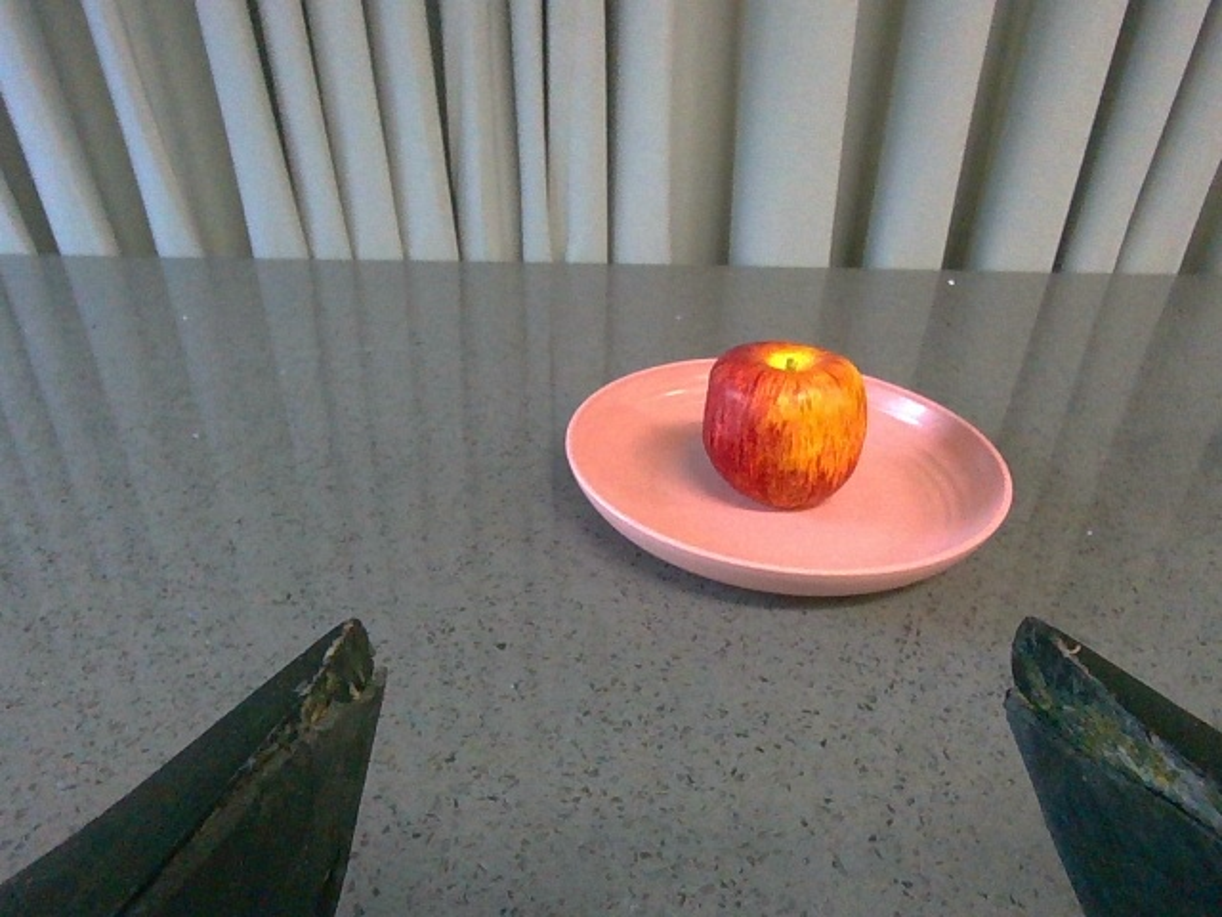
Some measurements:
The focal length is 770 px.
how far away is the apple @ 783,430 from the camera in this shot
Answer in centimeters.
29.3 centimeters
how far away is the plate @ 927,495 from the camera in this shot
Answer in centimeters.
34.0 centimeters
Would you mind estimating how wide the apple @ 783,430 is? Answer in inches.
2.5 inches
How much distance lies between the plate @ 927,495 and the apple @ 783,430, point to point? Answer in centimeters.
9.3 centimeters
